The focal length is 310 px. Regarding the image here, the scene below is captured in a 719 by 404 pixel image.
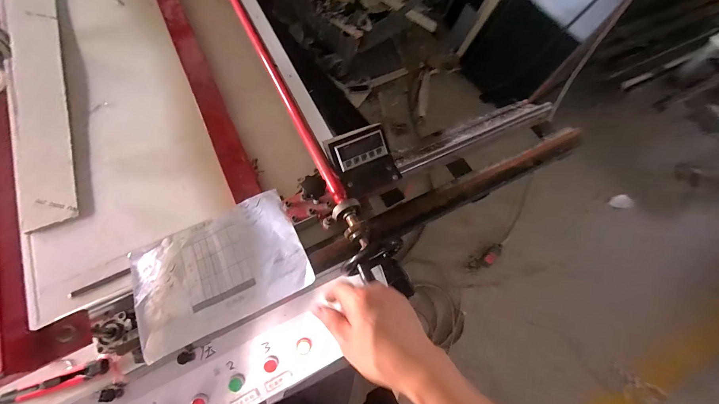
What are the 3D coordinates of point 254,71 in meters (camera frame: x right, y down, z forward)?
(-0.274, -0.343, 0.811)

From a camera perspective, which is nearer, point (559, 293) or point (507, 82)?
point (559, 293)

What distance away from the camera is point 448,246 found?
157.6 centimetres

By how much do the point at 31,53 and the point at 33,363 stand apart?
83.2 cm

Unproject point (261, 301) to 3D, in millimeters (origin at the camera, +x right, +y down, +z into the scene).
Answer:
(-171, 172, 537)

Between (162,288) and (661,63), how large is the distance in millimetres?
2664

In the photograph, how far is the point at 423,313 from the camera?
1.372 m

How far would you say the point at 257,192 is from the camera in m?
0.626

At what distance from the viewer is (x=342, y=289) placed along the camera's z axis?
0.338 metres

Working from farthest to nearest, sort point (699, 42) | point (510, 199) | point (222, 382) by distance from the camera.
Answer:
point (699, 42) > point (510, 199) > point (222, 382)

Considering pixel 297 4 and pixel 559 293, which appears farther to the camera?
pixel 297 4

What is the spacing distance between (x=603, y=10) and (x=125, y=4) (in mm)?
1967

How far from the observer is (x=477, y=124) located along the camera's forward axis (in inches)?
30.03

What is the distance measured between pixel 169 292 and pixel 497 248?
1454 mm

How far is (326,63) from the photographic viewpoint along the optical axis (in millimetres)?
1901

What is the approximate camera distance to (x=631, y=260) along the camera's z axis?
1682mm

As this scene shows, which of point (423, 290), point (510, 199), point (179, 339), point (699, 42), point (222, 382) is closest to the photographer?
point (179, 339)

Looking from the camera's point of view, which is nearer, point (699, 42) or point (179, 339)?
point (179, 339)

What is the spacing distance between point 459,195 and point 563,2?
1.632 meters

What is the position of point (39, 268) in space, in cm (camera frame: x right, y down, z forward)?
(-60.5, 12.6, 58.6)

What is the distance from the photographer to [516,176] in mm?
672

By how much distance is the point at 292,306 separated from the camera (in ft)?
2.106

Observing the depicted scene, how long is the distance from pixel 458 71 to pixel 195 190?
1.914 m
